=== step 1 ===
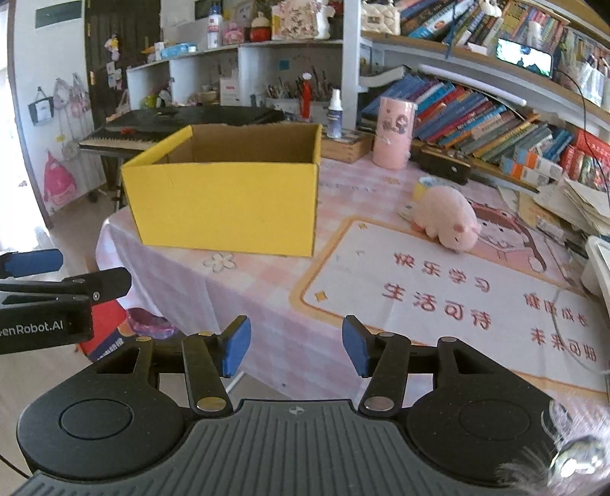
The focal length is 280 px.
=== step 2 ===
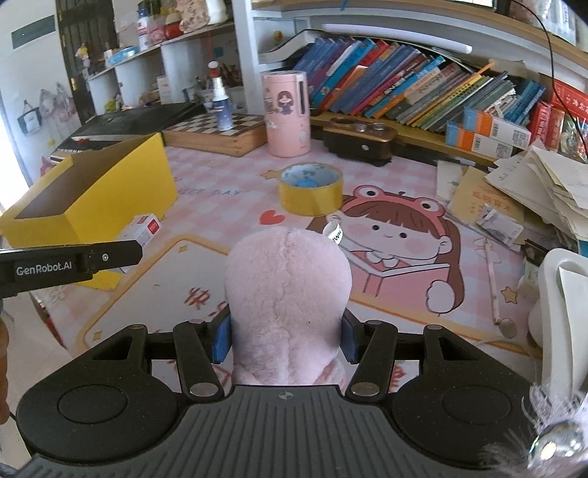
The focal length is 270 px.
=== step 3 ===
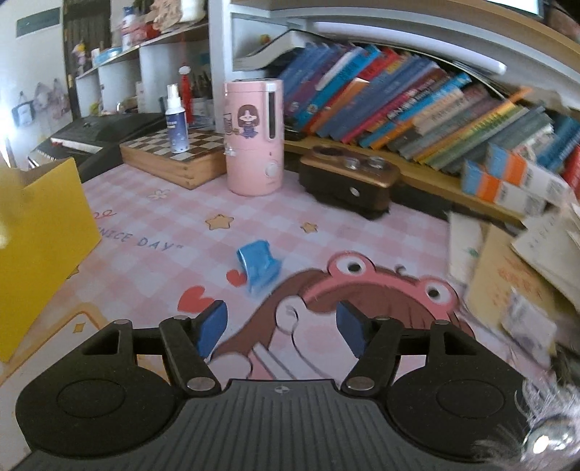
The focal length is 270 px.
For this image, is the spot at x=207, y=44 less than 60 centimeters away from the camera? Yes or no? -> No
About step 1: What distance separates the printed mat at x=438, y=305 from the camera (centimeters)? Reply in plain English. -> The z-distance from the camera to the printed mat at x=438, y=305 is 28.4 centimeters.
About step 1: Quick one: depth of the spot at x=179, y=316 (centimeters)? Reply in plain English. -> The spot at x=179, y=316 is at a depth of 42.7 centimeters.
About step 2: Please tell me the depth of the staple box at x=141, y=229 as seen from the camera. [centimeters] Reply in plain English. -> The z-distance from the camera to the staple box at x=141, y=229 is 19.9 centimeters.
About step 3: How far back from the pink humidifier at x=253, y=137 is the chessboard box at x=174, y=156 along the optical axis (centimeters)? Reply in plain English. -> Along the depth axis, the chessboard box at x=174, y=156 lies beyond the pink humidifier at x=253, y=137 by 7.4 centimeters.
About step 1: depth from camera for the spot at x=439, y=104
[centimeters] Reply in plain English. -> The depth of the spot at x=439, y=104 is 62.2 centimeters.
